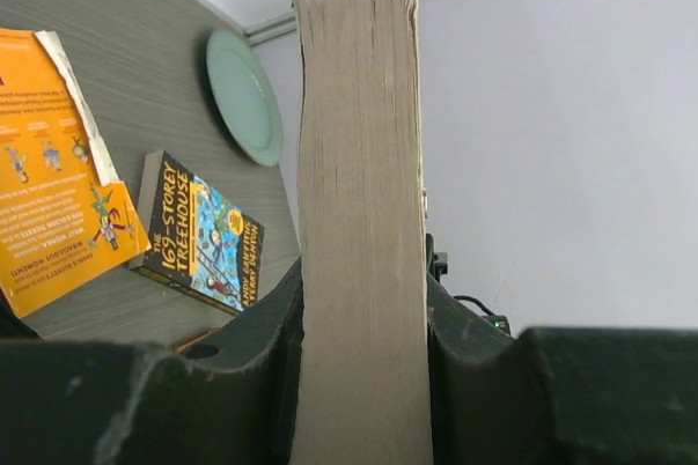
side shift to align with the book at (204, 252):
Left by 17.8 cm.
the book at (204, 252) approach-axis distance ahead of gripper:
20.0 cm.
